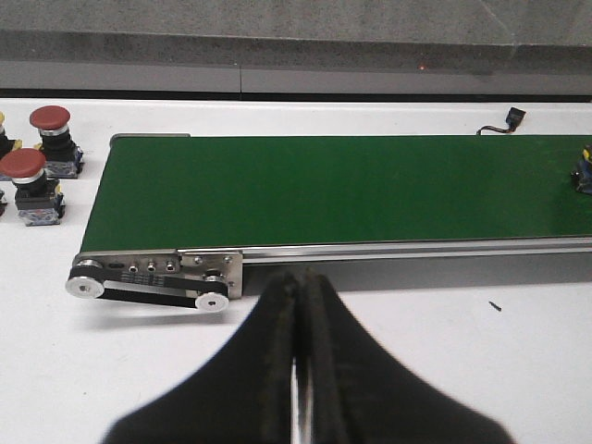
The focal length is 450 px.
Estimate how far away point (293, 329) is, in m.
0.088
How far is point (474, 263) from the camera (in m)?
0.479
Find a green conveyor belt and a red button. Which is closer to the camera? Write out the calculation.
Green conveyor belt: pixel (173, 191), depth ~ 41.8 cm
Red button: pixel (50, 117), depth ~ 47.2 cm
Depths: 41.8 < 47.2
Answer: green conveyor belt
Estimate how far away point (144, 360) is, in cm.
37.7
